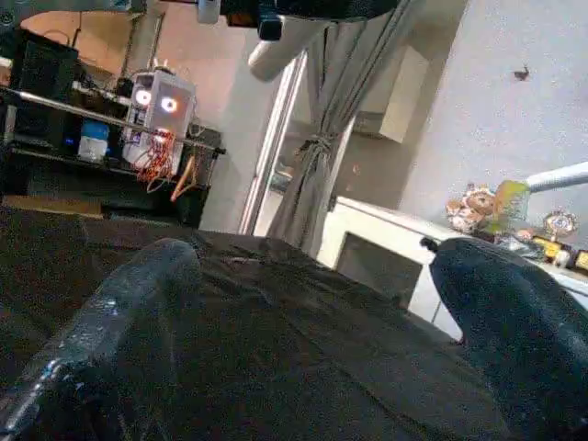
Depth-wise, which is further back, the white cabinet at [387, 244] or the spot at pixel [303, 378]? Use a full sentence. Measured from the camera, the farther of the white cabinet at [387, 244] and the spot at pixel [303, 378] is the white cabinet at [387, 244].
Which has the larger distance to the camera, the spot at pixel [355, 423] or the spot at pixel [98, 356]? Use a full sentence. Between the spot at pixel [355, 423] and the spot at pixel [98, 356], the more distant from the lens is the spot at pixel [355, 423].
Estimate depth: the spot at pixel [526, 106]. Give it in centimeters. No need to be exact. Use a full sentence. From the lens, the spot at pixel [526, 106] is about 91 centimetres away.
Depth estimate for the spot at pixel [310, 426], please. Give it in centimeters. No need to be exact. Use a full sentence. The distance between the lens and the spot at pixel [310, 426] is 33 centimetres.
Need depth of the spot at pixel [238, 123] from the camera. Give it in centimeters. No need to be exact. Use a full sentence. Relative to the camera, the spot at pixel [238, 123] sits at a depth of 164 centimetres.
